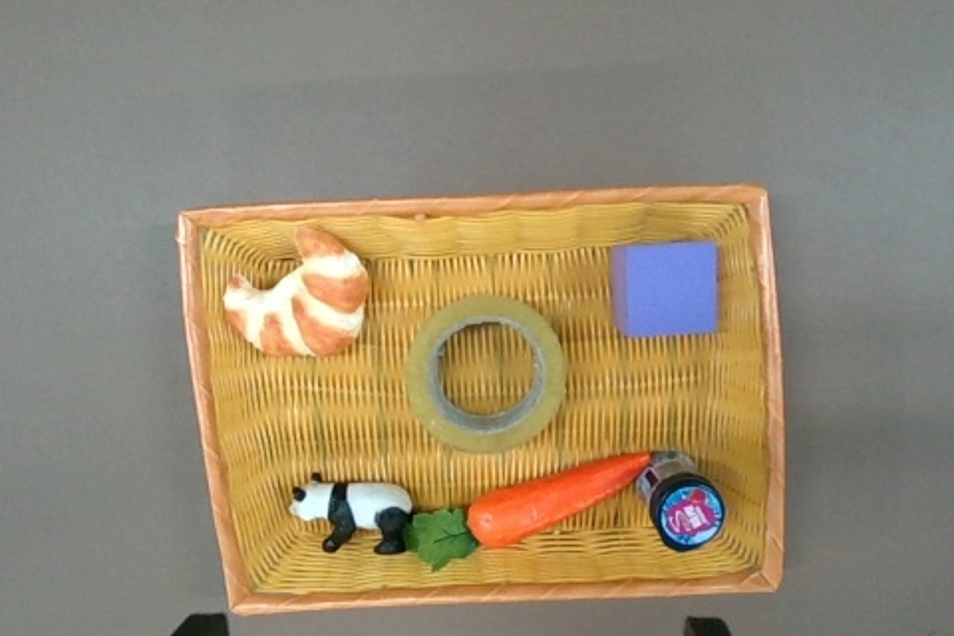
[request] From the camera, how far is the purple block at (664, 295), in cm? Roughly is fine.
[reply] Looks like 51 cm.
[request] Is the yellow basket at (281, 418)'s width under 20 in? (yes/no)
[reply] Yes
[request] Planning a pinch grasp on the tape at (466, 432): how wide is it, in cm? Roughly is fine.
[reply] It measures about 11 cm.
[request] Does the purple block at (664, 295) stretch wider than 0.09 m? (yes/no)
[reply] No
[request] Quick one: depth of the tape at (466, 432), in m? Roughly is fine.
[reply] About 0.54 m from the camera.
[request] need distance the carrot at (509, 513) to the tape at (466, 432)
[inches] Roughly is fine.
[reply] Looks like 3 in.
